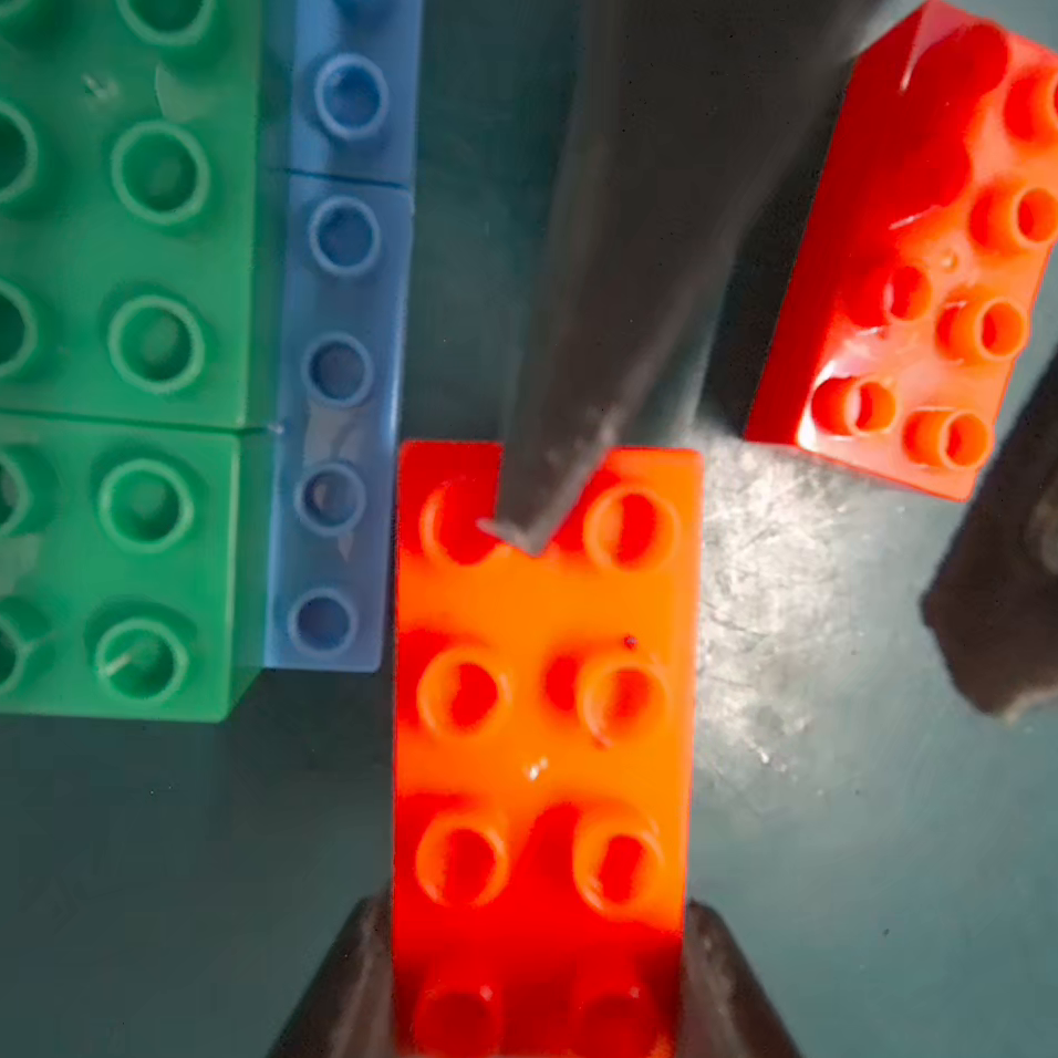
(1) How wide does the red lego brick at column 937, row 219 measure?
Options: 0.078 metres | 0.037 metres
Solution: 0.037 metres
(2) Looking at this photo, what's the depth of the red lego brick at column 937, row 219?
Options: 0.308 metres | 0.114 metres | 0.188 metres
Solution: 0.114 metres
